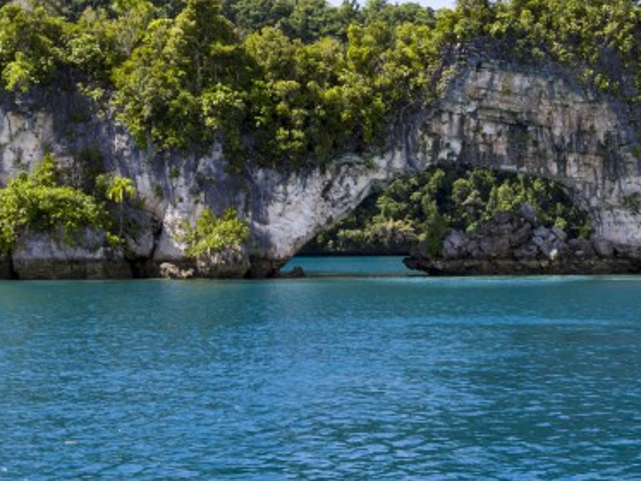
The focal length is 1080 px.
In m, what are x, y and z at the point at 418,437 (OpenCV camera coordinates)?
(1.84, 3.69, 20.14)

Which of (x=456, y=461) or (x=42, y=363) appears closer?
(x=456, y=461)

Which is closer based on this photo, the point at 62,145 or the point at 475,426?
the point at 475,426

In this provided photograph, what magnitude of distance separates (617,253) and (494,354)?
1856 inches

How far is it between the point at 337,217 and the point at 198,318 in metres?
31.6

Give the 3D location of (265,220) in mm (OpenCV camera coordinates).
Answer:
(-3634, -1313, 72638)

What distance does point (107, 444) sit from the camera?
1999cm

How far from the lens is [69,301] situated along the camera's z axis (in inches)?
2015

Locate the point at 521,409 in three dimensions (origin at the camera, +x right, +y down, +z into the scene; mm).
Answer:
(4262, 3590, 22666)

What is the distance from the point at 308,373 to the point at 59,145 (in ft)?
164

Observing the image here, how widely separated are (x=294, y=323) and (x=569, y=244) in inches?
1636

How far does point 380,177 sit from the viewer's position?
74.1m

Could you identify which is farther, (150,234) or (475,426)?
(150,234)

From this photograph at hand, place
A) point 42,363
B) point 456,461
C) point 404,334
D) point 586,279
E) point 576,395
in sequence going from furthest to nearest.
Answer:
point 586,279, point 404,334, point 42,363, point 576,395, point 456,461

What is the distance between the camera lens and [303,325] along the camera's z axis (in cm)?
4001

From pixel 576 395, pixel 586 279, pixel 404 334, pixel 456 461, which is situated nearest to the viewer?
pixel 456 461

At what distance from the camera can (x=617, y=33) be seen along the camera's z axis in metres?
72.3

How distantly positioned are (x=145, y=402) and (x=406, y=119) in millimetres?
51685

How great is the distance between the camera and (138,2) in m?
79.9

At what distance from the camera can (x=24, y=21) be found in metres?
72.2

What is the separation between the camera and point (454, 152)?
245 feet

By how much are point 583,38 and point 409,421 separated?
56.4m

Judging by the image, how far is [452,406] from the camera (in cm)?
2325
